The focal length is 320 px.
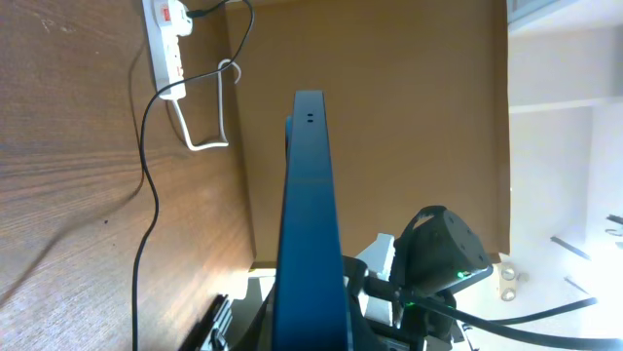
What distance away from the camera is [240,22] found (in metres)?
0.913

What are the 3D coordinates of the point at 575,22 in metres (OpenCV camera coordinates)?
(1.599, -0.928, 1.899)

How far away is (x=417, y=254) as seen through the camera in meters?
0.268

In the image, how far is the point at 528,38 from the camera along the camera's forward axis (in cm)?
200.6

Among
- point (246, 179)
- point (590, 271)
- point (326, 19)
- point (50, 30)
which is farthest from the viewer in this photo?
point (590, 271)

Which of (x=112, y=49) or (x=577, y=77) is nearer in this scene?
(x=112, y=49)

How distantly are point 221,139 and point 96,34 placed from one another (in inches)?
16.49

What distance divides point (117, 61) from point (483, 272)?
0.491 meters

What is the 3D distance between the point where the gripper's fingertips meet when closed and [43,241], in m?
0.323

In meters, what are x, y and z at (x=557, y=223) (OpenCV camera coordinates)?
(1.954, 0.380, 2.493)

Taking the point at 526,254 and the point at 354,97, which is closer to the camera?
the point at 354,97

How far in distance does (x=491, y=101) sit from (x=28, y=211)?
99.9cm

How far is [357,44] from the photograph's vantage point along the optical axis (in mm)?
890

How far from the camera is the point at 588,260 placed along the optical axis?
238.6 cm

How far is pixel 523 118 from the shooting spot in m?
2.341

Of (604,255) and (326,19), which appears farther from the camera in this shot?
(604,255)

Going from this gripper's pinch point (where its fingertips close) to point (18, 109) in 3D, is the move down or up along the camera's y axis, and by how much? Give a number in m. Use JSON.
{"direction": "up", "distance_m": 0.093}

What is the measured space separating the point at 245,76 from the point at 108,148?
0.605 metres

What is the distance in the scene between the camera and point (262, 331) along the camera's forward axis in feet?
0.242

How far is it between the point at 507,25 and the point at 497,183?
17.16 inches

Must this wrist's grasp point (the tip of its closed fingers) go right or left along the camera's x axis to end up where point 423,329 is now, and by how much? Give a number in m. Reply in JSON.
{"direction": "right", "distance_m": 0.105}

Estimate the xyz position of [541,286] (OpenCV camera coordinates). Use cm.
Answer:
(191.7, 91.8, 261.2)

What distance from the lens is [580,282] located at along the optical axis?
8.121ft

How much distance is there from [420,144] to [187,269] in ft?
2.271

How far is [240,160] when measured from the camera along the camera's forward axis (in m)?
0.943

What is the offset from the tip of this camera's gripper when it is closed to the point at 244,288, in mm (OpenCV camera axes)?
(-190, 284, 800)

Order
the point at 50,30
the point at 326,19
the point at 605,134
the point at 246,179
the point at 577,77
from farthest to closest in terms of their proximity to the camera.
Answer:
the point at 605,134 → the point at 577,77 → the point at 246,179 → the point at 326,19 → the point at 50,30
